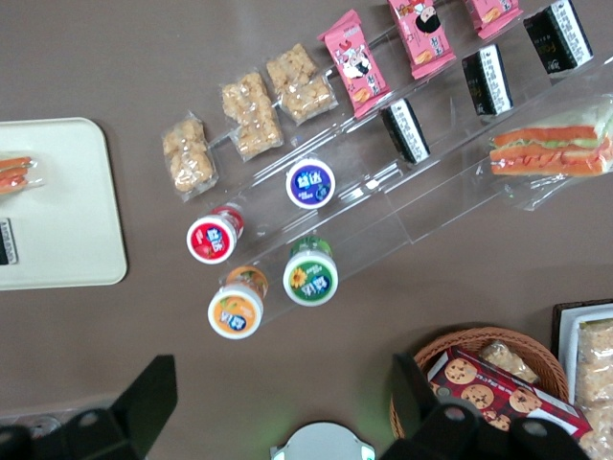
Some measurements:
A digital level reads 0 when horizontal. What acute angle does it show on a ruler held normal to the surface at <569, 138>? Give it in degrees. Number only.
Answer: 20
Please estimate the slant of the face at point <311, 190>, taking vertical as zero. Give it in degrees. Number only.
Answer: 88
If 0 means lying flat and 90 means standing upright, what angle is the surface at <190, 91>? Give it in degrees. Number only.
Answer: 0
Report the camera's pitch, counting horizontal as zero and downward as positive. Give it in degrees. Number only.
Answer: 77
